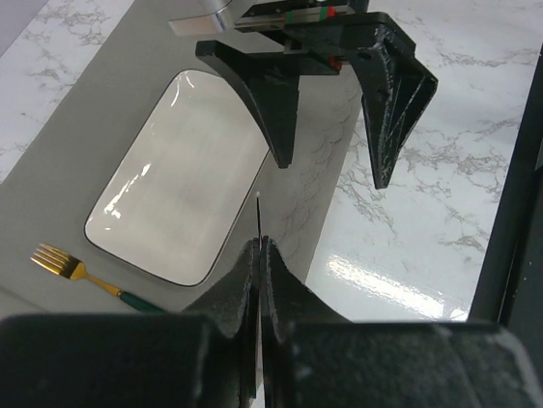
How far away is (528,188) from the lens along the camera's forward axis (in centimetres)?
46.7

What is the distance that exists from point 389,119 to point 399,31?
60 mm

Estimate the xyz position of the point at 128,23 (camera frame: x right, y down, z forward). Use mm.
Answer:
(-207, -262, 540)

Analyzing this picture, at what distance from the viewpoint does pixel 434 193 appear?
0.461 meters

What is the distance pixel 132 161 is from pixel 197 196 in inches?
3.50

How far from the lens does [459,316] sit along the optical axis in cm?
41.4

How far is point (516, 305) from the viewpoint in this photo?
0.415m

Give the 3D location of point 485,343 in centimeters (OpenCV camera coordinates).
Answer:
(1.9, 1.2, 3.4)

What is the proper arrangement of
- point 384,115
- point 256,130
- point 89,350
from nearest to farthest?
point 89,350 → point 384,115 → point 256,130

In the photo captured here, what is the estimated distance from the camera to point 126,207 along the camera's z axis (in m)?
0.434

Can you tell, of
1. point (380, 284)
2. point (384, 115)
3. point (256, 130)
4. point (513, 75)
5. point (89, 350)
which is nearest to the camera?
point (89, 350)

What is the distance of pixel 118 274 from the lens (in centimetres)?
42.4

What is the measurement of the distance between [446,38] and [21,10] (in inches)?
24.26

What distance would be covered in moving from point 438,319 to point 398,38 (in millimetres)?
325

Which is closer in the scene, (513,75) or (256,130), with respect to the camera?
(256,130)

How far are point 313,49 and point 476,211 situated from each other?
0.325 metres

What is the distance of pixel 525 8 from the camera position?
55.5cm

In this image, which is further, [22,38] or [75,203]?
[22,38]

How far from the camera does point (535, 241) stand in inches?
17.25

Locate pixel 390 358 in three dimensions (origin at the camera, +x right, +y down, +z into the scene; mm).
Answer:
(10, 13, 33)

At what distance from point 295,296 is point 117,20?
0.599 m

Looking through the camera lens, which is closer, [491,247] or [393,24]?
[393,24]

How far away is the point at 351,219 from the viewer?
45.0 centimetres
